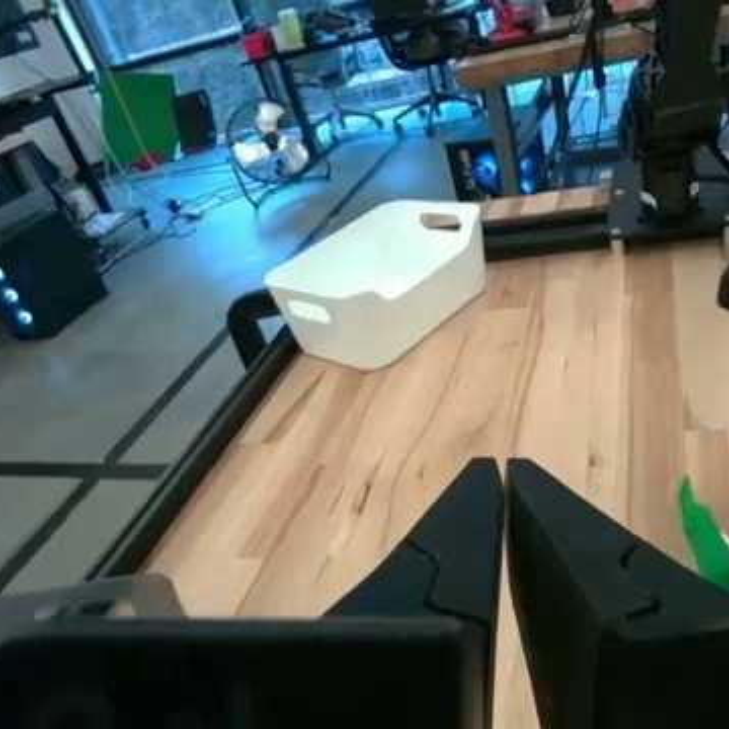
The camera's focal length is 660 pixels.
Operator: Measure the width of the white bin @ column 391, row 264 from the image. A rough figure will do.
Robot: 212 mm
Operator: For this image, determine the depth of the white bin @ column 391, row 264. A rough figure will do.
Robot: 723 mm
